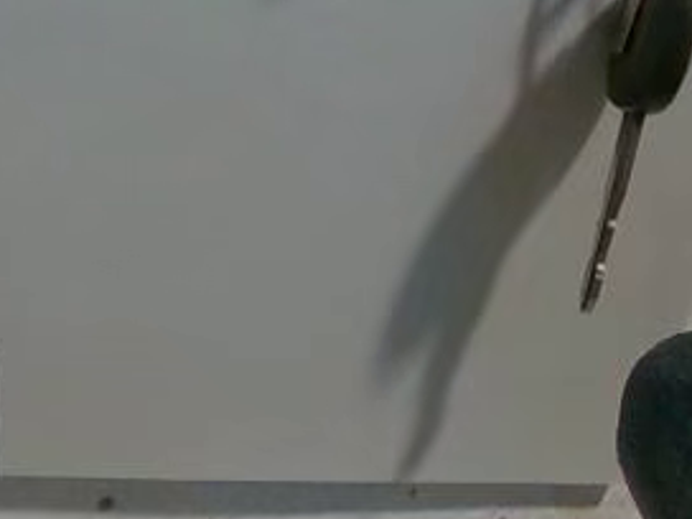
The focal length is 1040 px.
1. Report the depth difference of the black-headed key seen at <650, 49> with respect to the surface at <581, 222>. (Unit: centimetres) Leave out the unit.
-3.5
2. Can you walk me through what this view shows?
A key with a dark head and a metal blade points downward at the upper right, in front of a plain grey surface. A long dark shadow stretches diagonally across that surface, and a dark rounded shape pokes in at the lower right. A darker grey strip with a couple of small dark spots runs along the bottom.
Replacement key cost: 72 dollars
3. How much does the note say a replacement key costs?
72 dollars
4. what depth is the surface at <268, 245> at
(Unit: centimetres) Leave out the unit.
22.1
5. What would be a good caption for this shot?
A dark-headed key and a long shadow against a plain grey surface.
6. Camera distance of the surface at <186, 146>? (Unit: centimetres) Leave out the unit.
20.5
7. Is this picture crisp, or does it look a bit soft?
It looks rather soft and grainy, with little fine detail.
